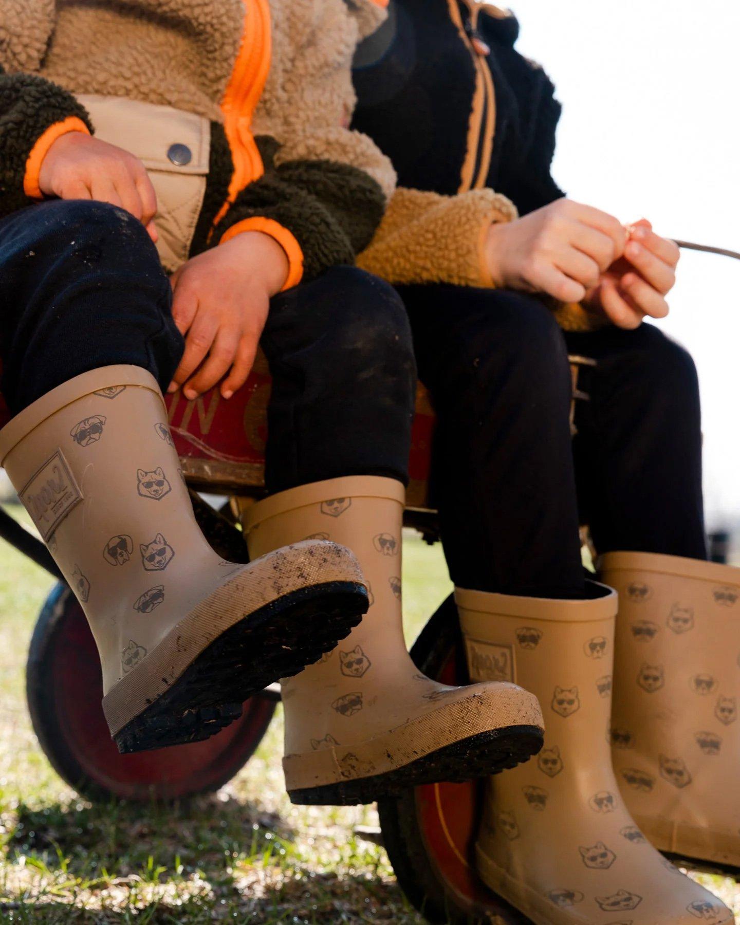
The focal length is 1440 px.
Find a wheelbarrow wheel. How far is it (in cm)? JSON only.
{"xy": [89, 728], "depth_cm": 142.0}
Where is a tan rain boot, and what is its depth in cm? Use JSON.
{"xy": [376, 673], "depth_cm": 90.4}
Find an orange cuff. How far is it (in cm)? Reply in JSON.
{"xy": [277, 237], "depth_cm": 98.7}
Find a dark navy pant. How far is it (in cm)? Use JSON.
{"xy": [535, 447], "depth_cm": 99.8}
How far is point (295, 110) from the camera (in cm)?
107.0
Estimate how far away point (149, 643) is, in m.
0.804
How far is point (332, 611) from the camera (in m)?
0.791
